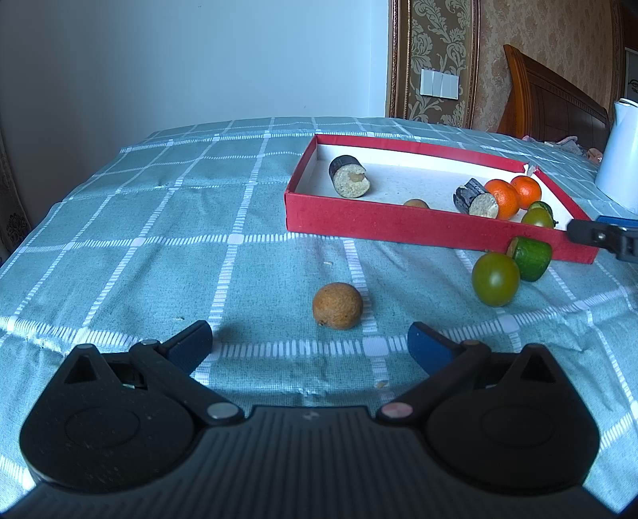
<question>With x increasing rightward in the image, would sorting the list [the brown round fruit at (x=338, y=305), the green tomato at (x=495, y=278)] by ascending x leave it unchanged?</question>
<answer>Yes.</answer>
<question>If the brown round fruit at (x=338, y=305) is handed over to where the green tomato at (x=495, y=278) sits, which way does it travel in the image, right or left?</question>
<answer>Right.</answer>
